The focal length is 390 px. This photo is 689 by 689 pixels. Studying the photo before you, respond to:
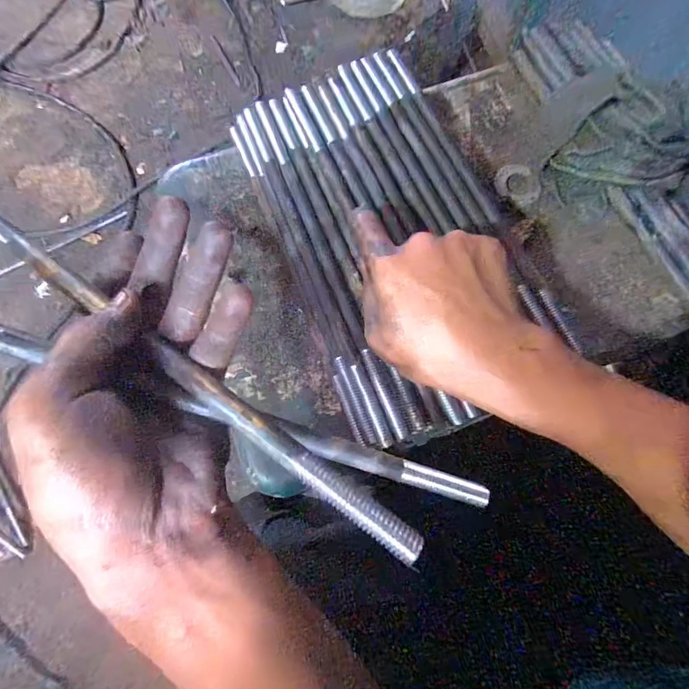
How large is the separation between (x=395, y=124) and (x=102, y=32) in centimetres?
98.6

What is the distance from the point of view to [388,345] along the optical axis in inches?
9.18

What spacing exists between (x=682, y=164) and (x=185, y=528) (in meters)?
0.44

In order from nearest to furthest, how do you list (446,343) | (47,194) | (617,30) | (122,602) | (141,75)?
(122,602)
(446,343)
(617,30)
(47,194)
(141,75)

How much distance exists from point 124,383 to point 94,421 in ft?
0.07

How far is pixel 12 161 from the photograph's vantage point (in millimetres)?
811

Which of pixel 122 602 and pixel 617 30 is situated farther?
pixel 617 30

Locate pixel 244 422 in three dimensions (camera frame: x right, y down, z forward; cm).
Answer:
(-4.2, 3.3, 16.2)

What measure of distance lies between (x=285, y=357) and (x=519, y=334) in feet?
0.57

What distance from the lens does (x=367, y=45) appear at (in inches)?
37.17

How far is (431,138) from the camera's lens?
322mm

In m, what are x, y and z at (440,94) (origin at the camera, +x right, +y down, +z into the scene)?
(0.097, -0.253, 0.392)

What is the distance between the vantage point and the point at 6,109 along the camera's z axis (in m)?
0.84

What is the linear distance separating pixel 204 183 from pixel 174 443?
0.897ft

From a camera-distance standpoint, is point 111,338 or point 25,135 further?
point 25,135

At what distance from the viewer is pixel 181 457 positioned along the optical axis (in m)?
0.16

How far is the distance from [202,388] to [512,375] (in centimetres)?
16.0

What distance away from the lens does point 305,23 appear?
922mm

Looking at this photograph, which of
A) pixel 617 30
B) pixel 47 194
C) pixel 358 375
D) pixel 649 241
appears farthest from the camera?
pixel 47 194

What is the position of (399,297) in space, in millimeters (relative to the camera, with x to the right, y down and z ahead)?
(31, -27, 221)

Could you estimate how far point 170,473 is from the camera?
0.515 ft

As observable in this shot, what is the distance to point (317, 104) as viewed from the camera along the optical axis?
328 mm
